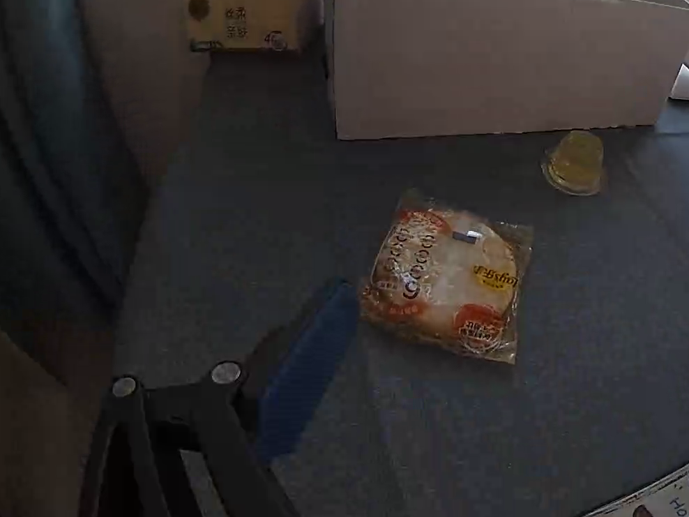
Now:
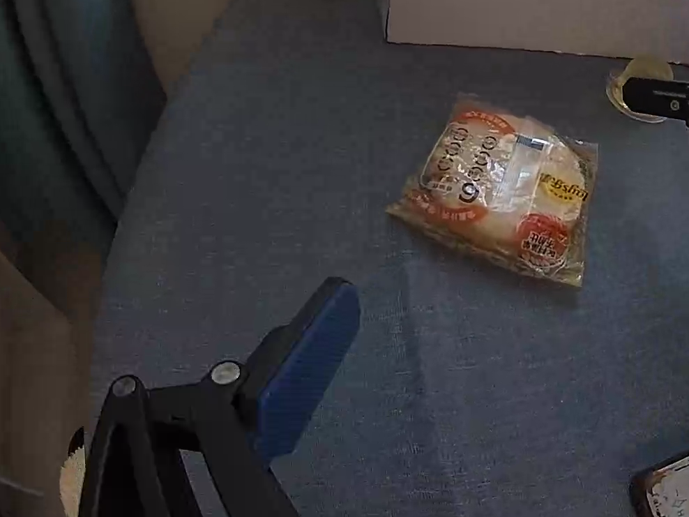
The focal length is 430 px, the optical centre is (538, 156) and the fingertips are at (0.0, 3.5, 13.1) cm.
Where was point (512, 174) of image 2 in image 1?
[449, 269]
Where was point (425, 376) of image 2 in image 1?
[387, 445]
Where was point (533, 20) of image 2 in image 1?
[470, 108]
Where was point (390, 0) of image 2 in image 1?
[336, 104]
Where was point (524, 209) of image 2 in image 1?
[459, 301]
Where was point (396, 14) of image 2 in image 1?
[343, 116]
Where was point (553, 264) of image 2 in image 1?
[488, 346]
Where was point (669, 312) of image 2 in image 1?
[600, 378]
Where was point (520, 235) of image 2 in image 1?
[457, 324]
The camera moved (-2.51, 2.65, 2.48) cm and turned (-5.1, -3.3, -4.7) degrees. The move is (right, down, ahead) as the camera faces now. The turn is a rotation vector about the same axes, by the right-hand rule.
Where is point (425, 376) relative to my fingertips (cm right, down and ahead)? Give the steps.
Match in image 1: (387, 445)
Lens distortion: too large to triangulate
Depth ≈ 13.3 cm
Right of the camera ≈ -4.0 cm
Down from the camera ≈ 7.7 cm
From the fingertips = (right, down, depth) - fingertips = (-4.0, 7.7, 13.3) - (0.0, 3.5, 13.1) = (-4.0, 4.2, 0.2) cm
If I closed now, would that point be between the fingertips? no
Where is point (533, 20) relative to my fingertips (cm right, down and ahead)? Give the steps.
Match in image 1: (470, 108)
Lens distortion: too large to triangulate
Depth ≈ 27.9 cm
Right of the camera ≈ -0.3 cm
Down from the camera ≈ -9.1 cm
From the fingertips = (right, down, depth) - fingertips = (-0.3, -9.1, 27.9) - (0.0, 3.5, 13.1) = (-0.3, -12.6, 14.8) cm
If I closed now, would that point be between the fingertips? no
